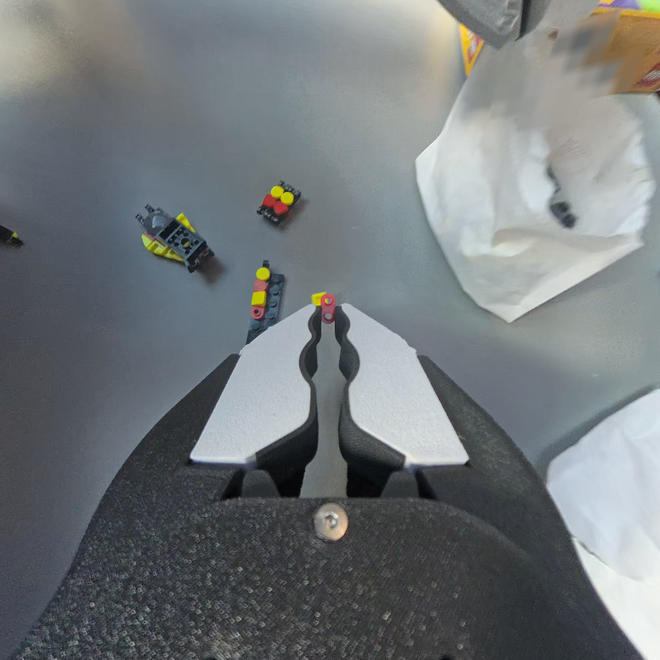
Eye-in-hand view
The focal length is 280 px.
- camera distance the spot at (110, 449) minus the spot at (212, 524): 10.6 centimetres
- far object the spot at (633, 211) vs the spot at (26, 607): the spot at (26, 607)
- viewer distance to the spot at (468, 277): 17.0 centimetres
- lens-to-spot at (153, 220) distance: 16.9 centimetres
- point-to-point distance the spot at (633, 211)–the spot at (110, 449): 27.5 centimetres
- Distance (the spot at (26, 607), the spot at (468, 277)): 29.2 centimetres
